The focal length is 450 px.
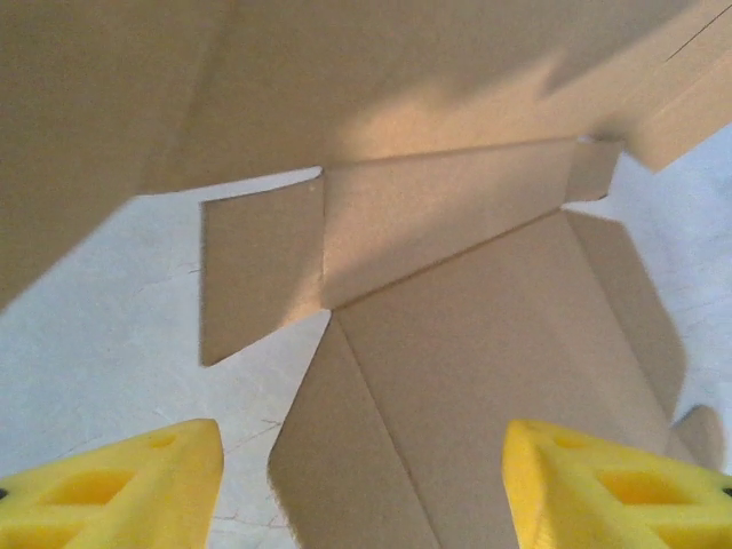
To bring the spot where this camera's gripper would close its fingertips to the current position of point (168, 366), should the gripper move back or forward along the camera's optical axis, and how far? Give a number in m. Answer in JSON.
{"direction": "forward", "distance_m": 0.100}

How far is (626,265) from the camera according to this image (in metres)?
0.266

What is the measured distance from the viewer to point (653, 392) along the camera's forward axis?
0.251 m

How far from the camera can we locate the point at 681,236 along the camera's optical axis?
0.313 metres

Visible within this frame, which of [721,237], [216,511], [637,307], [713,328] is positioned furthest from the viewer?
[721,237]

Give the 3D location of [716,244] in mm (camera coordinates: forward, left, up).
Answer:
(321, -258, 23)

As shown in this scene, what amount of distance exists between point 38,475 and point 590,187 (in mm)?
293

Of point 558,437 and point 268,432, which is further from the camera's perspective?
point 268,432

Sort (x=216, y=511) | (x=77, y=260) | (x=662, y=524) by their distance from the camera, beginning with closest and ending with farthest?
1. (x=662, y=524)
2. (x=216, y=511)
3. (x=77, y=260)

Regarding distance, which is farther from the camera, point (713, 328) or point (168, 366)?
point (713, 328)

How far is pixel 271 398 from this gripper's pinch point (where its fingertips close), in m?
0.116

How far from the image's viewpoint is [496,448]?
0.542 ft

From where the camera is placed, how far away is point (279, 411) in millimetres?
199

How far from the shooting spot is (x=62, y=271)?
19.5 cm

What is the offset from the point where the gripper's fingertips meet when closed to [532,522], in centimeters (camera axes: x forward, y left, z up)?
(-1.3, -3.0, -0.9)

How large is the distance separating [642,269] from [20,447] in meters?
0.325

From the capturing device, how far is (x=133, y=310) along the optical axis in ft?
0.647

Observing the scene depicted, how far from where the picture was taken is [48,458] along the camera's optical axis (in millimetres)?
170

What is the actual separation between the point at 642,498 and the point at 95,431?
18.5 centimetres

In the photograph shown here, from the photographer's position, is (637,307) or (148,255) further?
(637,307)

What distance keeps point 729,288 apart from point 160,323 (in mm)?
361

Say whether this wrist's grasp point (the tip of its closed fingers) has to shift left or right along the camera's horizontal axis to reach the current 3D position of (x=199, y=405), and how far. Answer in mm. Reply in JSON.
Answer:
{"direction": "left", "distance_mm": 69}

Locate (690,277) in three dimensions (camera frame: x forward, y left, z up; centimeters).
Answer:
(30.0, -22.4, -0.1)

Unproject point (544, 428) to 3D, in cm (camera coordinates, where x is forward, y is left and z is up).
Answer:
(8.4, -3.5, -2.9)

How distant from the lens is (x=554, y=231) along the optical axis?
0.777 feet

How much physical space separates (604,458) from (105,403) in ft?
0.595

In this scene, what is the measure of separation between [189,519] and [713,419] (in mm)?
304
